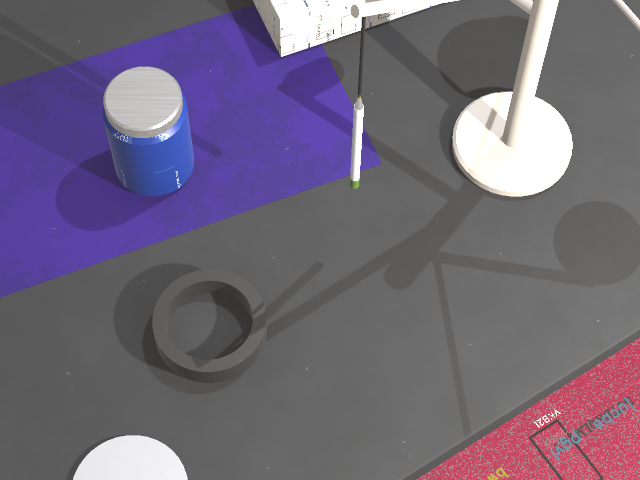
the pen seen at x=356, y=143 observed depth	1121 millimetres
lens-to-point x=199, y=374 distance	1179 millimetres
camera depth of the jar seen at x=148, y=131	1187 millimetres
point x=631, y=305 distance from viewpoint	1233 millimetres
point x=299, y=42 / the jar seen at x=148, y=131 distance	232 millimetres
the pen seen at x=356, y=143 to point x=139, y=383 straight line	285 millimetres
